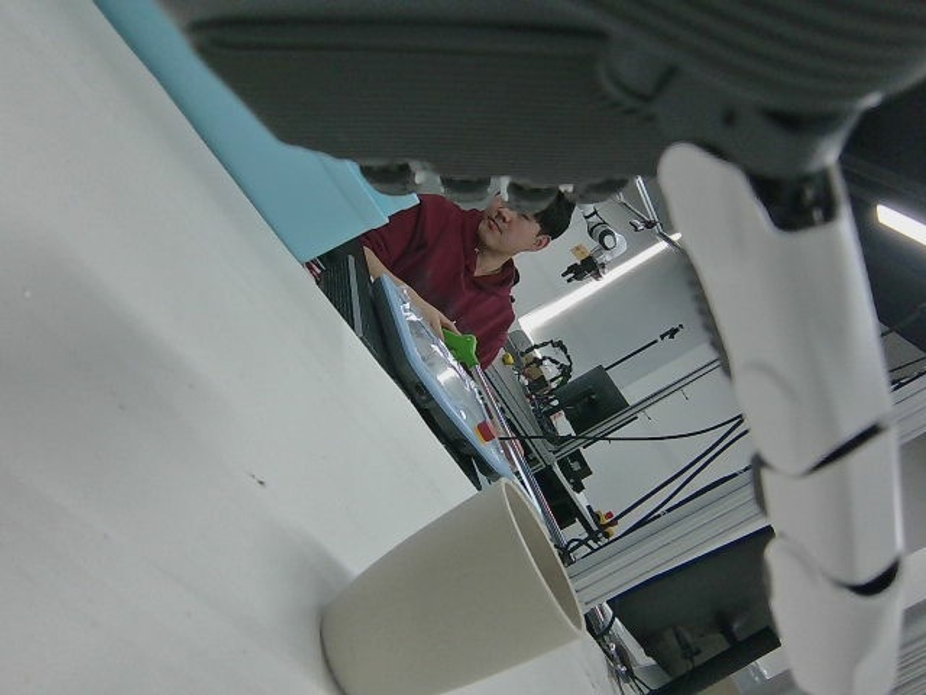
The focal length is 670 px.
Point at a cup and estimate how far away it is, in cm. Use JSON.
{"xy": [470, 597], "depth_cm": 27.2}
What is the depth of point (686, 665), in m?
1.404
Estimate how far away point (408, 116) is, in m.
0.087
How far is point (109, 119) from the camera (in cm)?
39.4
